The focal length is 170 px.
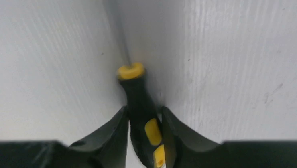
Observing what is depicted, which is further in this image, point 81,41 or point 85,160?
point 81,41

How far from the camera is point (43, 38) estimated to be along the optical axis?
0.120 meters

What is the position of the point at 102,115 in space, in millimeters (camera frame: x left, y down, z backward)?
(43, 29, -159)

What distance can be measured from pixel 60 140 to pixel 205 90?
154 millimetres

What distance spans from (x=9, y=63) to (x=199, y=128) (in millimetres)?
168

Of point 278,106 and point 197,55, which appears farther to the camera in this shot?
point 278,106

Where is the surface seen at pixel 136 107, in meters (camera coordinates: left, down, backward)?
(0.009, 0.019, -0.133)

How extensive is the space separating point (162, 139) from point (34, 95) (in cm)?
11.5

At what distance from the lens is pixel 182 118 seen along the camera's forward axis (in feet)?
0.512

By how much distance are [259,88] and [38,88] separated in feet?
0.589

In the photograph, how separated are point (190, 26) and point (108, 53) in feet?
0.193

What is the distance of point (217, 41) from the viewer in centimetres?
11.7

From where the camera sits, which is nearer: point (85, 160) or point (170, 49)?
point (85, 160)

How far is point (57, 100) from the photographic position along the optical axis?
15.0 cm

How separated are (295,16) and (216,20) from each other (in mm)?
49

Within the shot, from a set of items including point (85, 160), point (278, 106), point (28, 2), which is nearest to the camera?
point (85, 160)

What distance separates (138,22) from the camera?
11.2 centimetres

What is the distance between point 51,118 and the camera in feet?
0.532

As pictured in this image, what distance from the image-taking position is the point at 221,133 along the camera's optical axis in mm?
170

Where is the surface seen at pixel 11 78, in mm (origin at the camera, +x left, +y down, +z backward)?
(110, -5, -138)

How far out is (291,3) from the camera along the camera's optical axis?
0.104 m

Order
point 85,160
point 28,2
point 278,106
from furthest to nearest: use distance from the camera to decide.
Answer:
1. point 278,106
2. point 28,2
3. point 85,160

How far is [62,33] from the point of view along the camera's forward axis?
118 millimetres
